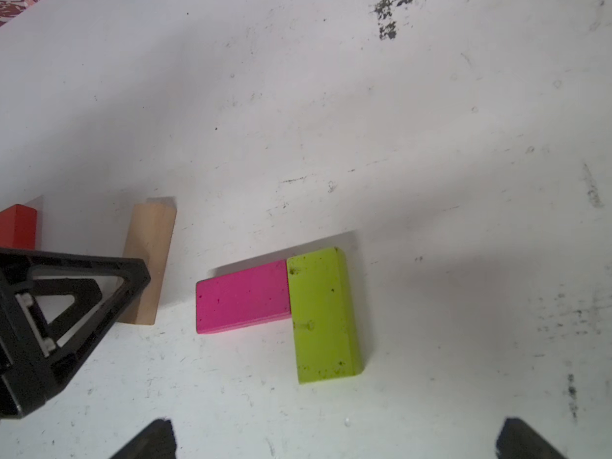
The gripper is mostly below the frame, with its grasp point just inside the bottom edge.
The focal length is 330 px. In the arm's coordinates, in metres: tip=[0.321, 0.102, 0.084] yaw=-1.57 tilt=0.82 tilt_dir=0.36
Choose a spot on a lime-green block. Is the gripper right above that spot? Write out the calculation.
Lime-green block: pixel (325, 313)
Going straight down, the gripper lands at: (391, 403)
Error right in the image ≈ -0.028 m
Error up in the image ≈ 0.039 m
Image right, in the arm's axes = (cos(yaw), sin(yaw)) = (cos(-1.57), sin(-1.57)) = (0.001, -1.000)
Image up, in the arm's axes = (-sin(yaw), cos(yaw)) = (1.000, 0.001)
Move = error right · image right + error up · image up = -0.028 · (0.001, -1.000) + 0.039 · (1.000, 0.001) = (0.039, 0.028) m
New position = tip + move = (0.321, 0.102) + (0.039, 0.028) = (0.360, 0.130) m
Length of the move = √(0.039² + 0.028²) = 0.048 m
Lined up (within 0.02 m)? 0.048 ≥ 0.02, so no
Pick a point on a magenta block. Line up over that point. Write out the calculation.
Magenta block: pixel (242, 299)
Going straight down, the gripper lands at: (391, 403)
Error right in the image ≈ -0.077 m
Error up in the image ≈ 0.048 m
Image right, in the arm's axes = (cos(yaw), sin(yaw)) = (cos(-1.57), sin(-1.57)) = (0.001, -1.000)
Image up, in the arm's axes = (-sin(yaw), cos(yaw)) = (1.000, 0.001)
Move = error right · image right + error up · image up = -0.077 · (0.001, -1.000) + 0.048 · (1.000, 0.001) = (0.048, 0.077) m
New position = tip + move = (0.321, 0.102) + (0.048, 0.077) = (0.369, 0.179) m
Length of the move = √(0.048² + 0.077²) = 0.091 m
Lined up already (within 0.02 m)? 0.091 ≥ 0.02, so no
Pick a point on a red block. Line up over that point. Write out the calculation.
Red block: pixel (16, 228)
Going straight down, the gripper lands at: (391, 403)
Error right in the image ≈ -0.297 m
Error up in the image ≈ 0.109 m
Image right, in the arm's axes = (cos(yaw), sin(yaw)) = (cos(-1.57), sin(-1.57)) = (0.001, -1.000)
Image up, in the arm's axes = (-sin(yaw), cos(yaw)) = (1.000, 0.001)
Move = error right · image right + error up · image up = -0.297 · (0.001, -1.000) + 0.109 · (1.000, 0.001) = (0.109, 0.297) m
New position = tip + move = (0.321, 0.102) + (0.109, 0.297) = (0.430, 0.399) m
Length of the move = √(0.109² + 0.297²) = 0.316 m
Lined up already (within 0.02 m)? 0.316 ≥ 0.02, so no
